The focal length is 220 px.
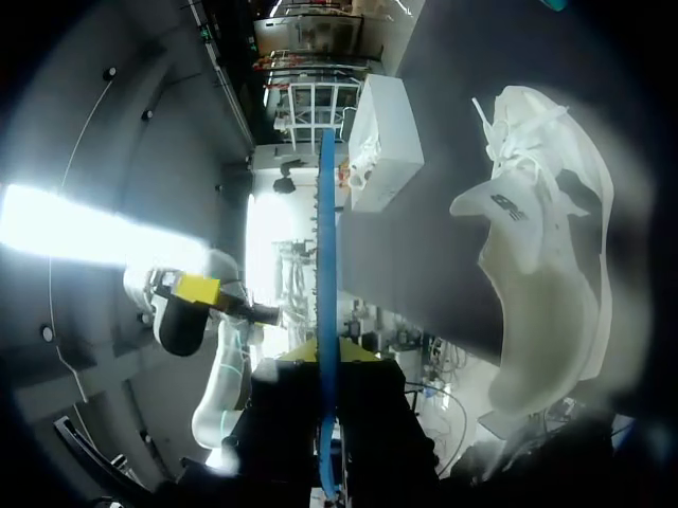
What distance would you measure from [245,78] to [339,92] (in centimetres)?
215.8

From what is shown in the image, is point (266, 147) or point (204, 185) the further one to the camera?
point (266, 147)

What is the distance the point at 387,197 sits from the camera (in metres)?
0.630

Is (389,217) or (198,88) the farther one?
(198,88)

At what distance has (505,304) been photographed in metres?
0.130

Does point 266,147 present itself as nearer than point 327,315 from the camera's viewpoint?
No

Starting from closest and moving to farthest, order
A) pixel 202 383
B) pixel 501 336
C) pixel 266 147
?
1. pixel 501 336
2. pixel 202 383
3. pixel 266 147

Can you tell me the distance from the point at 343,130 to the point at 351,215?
60.9 centimetres

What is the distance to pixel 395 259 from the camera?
0.638m

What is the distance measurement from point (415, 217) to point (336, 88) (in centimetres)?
356.9

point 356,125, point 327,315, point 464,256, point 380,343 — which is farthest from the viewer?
point 380,343

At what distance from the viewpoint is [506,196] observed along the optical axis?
0.297 feet

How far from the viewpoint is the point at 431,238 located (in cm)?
42.0

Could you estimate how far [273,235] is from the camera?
4906mm

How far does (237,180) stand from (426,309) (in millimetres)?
5308

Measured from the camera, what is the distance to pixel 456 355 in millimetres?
1338

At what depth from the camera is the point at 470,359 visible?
1161 millimetres

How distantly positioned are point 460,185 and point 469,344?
253 mm

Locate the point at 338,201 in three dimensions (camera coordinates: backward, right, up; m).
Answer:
(-5.232, 0.170, 1.314)

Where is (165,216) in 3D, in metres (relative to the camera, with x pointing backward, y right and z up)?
(-2.447, -2.289, 0.558)

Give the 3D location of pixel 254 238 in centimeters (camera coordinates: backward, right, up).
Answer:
(-485.3, -172.7, 40.9)

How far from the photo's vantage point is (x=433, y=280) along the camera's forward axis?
41.4 cm

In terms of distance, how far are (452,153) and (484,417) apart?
41.61 inches
